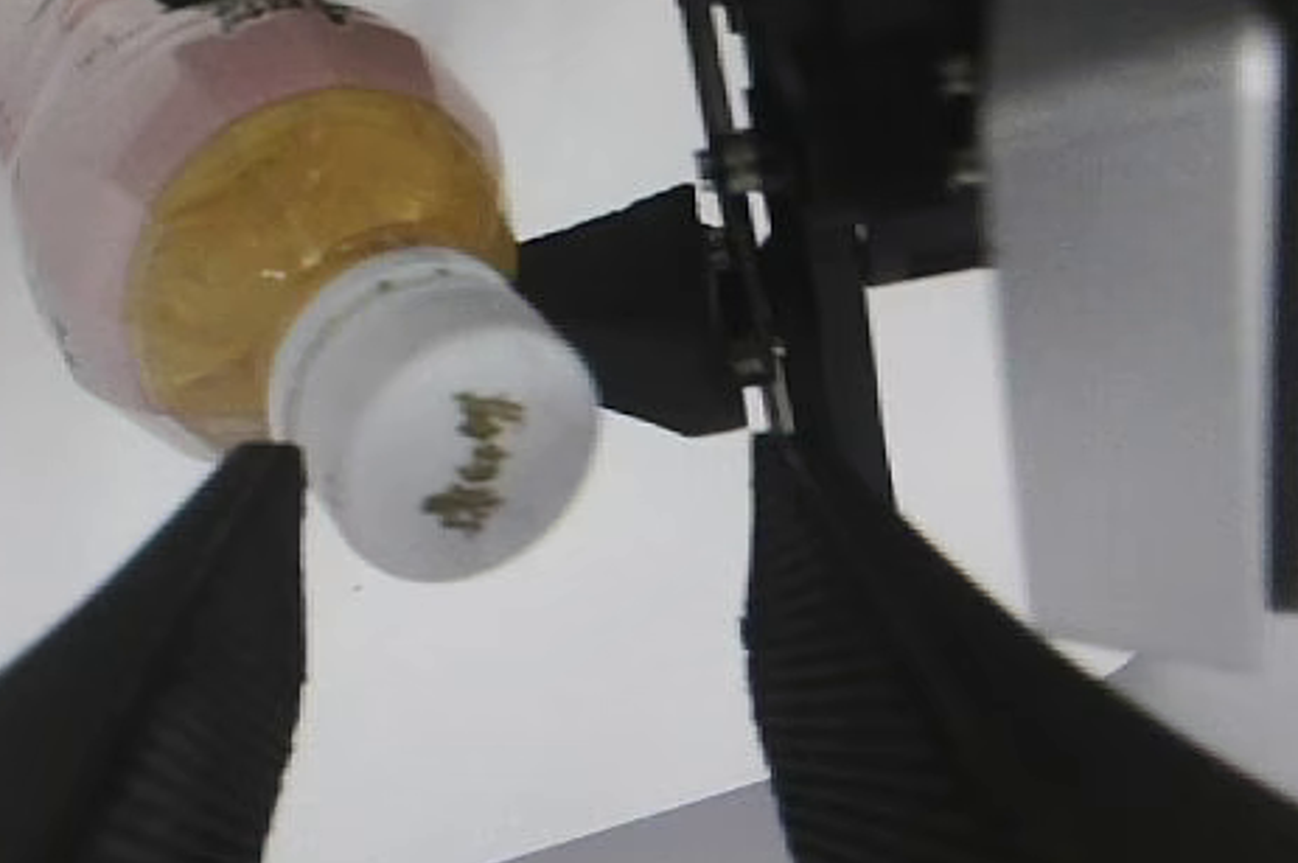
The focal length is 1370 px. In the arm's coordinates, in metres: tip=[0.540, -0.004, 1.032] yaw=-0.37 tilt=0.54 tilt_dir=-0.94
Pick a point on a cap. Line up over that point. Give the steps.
Cap: at (441, 413)
Where the gripper would land: (397, 338)
Offset right in the picture ~ 0.003 m
Offset up in the picture ~ -0.008 m
Picture right, in the arm's axes = (cos(yaw), sin(yaw)) = (cos(-0.37), sin(-0.37)) = (0.932, -0.362)
Picture up, in the arm's axes = (-sin(yaw), cos(yaw)) = (0.362, 0.932)
Move = offset right * picture right + offset up * picture up = 0.003 * (0.932, -0.362) + (-0.008) * (0.362, 0.932) = (0.000, -0.009) m
Target = tip + move = (0.540, -0.004) + (0.000, -0.009) = (0.540, -0.013) m
Length of the move = sqrt(0.000**2 + (-0.009)**2) = 0.009 m
Already lined up (within 0.02 m)? 0.009 < 0.02, so yes
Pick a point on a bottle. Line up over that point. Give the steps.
Bottle: at (259, 208)
Where the gripper would land: (397, 338)
Offset right in the picture ~ -0.001 m
Offset up in the picture ~ -0.010 m (measured parallel to the ground, though from here the point appears above the landing spot)
Picture right, in the arm's axes = (cos(yaw), sin(yaw)) = (cos(-0.37), sin(-0.37)) = (0.932, -0.362)
Picture up, in the arm's axes = (-sin(yaw), cos(yaw)) = (0.362, 0.932)
Move = offset right * picture right + offset up * picture up = -0.001 * (0.932, -0.362) + (-0.010) * (0.362, 0.932) = (-0.005, -0.009) m
Target = tip + move = (0.540, -0.004) + (-0.005, -0.009) = (0.535, -0.013) m
Length of the move = sqrt((-0.005)**2 + (-0.009)**2) = 0.010 m
Already lined up (within 0.02 m)? 0.010 < 0.02, so yes
